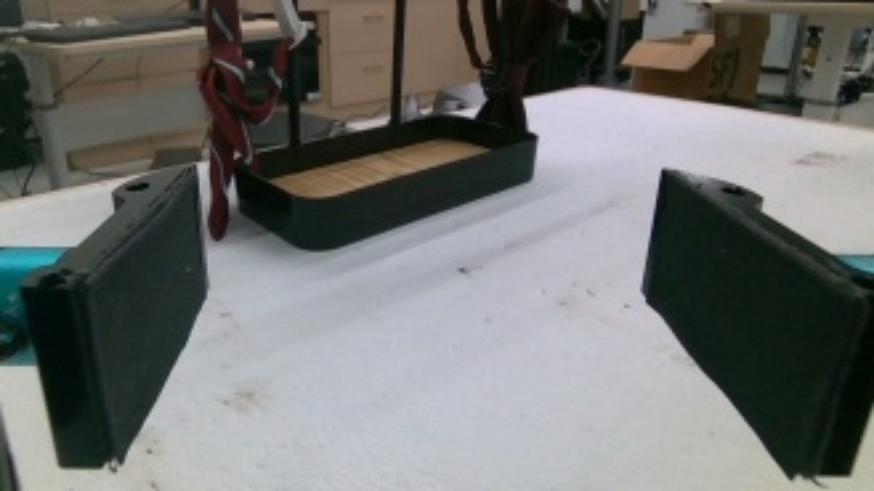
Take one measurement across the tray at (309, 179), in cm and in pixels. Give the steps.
Real size ≈ 19.9 cm
Edge pixels: (240, 211), (534, 151)
Apparent size = √((534 − 240)² + (211 − 151)²) = 300 px
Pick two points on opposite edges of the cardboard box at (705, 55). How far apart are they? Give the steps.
Real size ≈ 50.2 cm
Edge pixels: (634, 48), (759, 61)
Apparent size = √((759 − 634)² + (61 − 48)²) = 126 px
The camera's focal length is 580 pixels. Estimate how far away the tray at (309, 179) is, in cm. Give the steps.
Depth = focal length × real size ÷ apparent size = 580 × 19.9 ÷ 300 = 38.5 cm
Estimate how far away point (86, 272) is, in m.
0.068
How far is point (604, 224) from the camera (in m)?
0.340
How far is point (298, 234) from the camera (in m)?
0.306
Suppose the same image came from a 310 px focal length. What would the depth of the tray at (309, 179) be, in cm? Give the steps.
Depth = focal length × real size ÷ apparent size = 310 × 19.9 ÷ 300 = 20.6 cm
